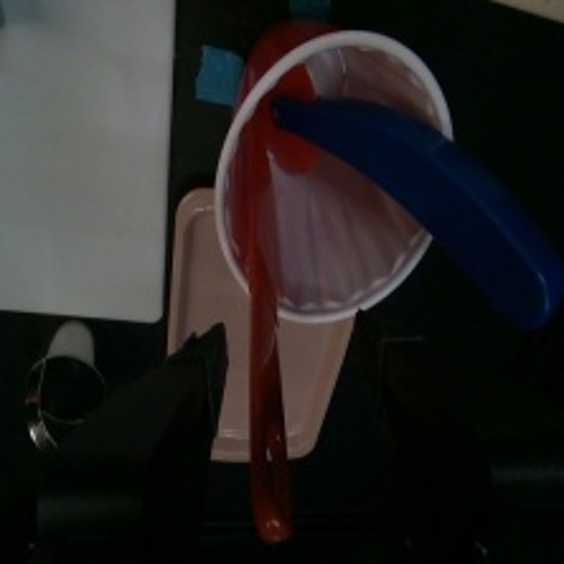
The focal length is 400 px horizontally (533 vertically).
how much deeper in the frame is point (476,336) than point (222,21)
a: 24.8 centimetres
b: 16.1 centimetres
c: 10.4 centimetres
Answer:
b: 16.1 centimetres
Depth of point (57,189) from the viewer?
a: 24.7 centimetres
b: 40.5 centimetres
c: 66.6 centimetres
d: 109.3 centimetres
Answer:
a: 24.7 centimetres
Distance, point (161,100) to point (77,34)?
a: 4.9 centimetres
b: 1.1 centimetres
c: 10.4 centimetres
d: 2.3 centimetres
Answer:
a: 4.9 centimetres
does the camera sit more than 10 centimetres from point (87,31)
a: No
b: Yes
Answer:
b: Yes
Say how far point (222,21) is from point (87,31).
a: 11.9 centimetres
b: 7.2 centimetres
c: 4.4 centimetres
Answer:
b: 7.2 centimetres
